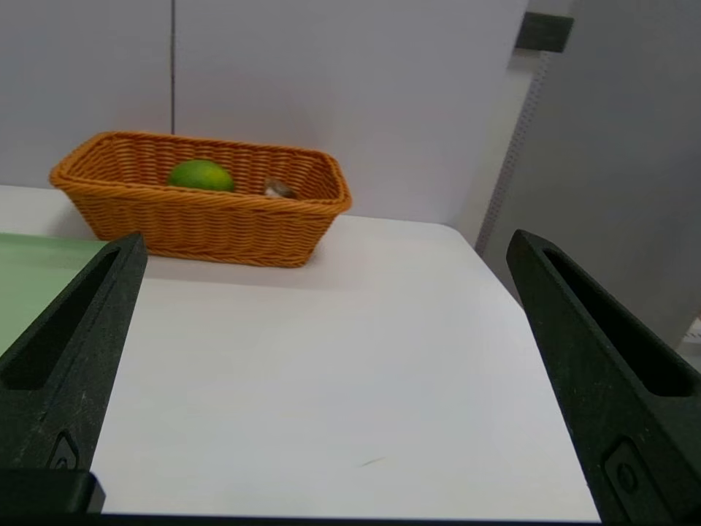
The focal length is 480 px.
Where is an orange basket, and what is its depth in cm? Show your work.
Position in the image: (246, 227)
Edges: (52, 184), (340, 213)
Apparent span = sqrt((340 - 52)**2 + (213 - 184)**2) = 289 px
True span ~ 26.2 cm
Depth = focal length * true span / apparent span = 480 * 26.2 / 289 = 43.5 cm
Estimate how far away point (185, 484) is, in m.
0.270
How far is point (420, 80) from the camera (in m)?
0.578
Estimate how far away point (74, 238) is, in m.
0.509
